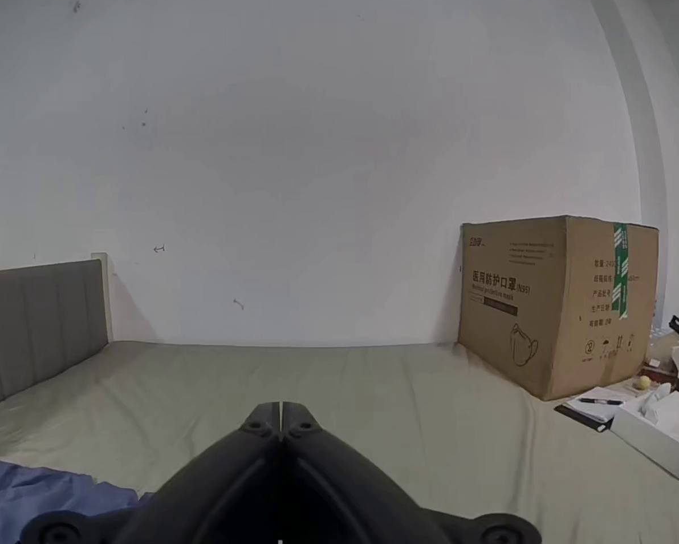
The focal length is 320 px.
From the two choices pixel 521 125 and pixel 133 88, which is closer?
pixel 133 88

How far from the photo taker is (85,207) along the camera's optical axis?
1.100 m

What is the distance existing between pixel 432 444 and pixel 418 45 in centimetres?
151.5

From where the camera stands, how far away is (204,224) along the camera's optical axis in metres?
1.185

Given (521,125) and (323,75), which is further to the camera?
(521,125)

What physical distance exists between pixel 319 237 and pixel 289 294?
0.826ft

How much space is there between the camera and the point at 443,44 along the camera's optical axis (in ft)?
4.065

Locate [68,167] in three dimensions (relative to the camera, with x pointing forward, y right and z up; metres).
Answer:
(1.066, -1.217, 0.487)

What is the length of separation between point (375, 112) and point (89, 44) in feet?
4.840

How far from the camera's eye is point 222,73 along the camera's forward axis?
1.135 m

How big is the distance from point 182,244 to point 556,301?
1.297 meters

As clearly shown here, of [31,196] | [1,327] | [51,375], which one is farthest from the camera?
[31,196]

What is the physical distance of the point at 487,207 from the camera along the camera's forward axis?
1.328 meters

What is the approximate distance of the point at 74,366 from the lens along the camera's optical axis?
2.644 feet

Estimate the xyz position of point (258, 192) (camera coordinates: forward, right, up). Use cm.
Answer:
(120.4, -30.9, 31.2)

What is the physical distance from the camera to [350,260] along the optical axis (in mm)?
1273

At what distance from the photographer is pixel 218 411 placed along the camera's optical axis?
0.693 meters

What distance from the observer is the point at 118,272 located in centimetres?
114.8

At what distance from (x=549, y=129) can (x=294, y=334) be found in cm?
156.8

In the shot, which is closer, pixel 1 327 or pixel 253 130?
pixel 1 327

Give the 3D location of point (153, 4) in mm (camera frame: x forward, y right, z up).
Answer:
(1045, -851, 1344)

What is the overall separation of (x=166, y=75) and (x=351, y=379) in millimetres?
1422

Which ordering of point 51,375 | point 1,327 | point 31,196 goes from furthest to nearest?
point 31,196
point 51,375
point 1,327
